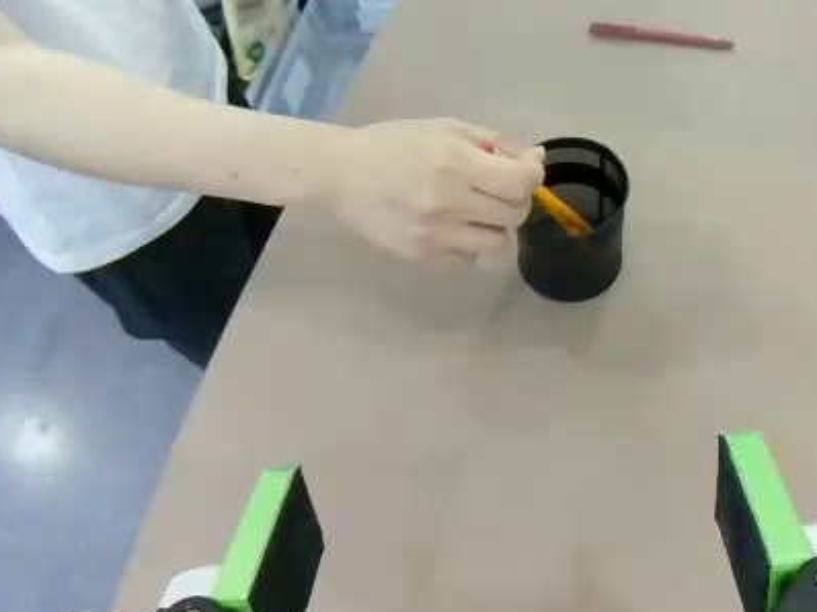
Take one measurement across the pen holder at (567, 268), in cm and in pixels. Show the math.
Real span ≈ 12.3 cm
Opposite edges: (564, 301), (580, 138)
Apparent span = √((580 - 564)² + (301 - 138)²) = 164 px
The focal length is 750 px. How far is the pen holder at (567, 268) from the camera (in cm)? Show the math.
Distance from the camera = focal length · real span / apparent span = 750 · 12.3 / 164 = 56.2 cm
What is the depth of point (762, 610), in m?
0.10
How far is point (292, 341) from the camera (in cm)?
57.4
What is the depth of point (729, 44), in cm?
68.2
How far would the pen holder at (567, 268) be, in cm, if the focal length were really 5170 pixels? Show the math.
Distance from the camera = focal length · real span / apparent span = 5170 · 12.3 / 164 = 387.8 cm
